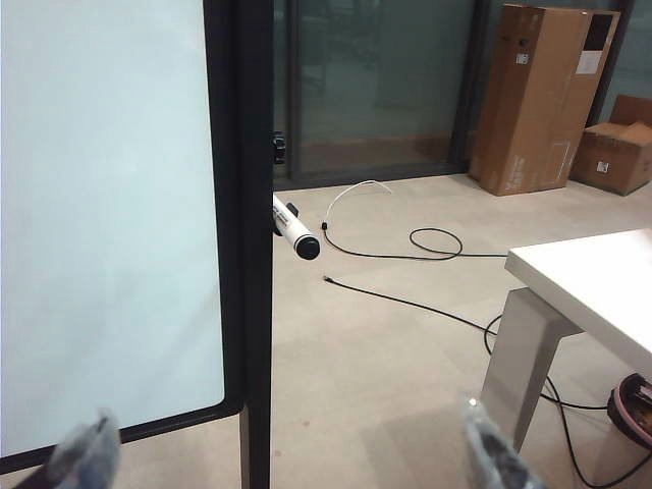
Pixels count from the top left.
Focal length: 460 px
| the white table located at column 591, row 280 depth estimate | 46.1cm. |
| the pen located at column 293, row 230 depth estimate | 29.5cm. |
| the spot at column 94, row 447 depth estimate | 8.5cm. |
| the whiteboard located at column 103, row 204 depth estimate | 28.2cm. |
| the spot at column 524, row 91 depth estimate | 241.1cm. |
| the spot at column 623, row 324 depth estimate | 39.7cm. |
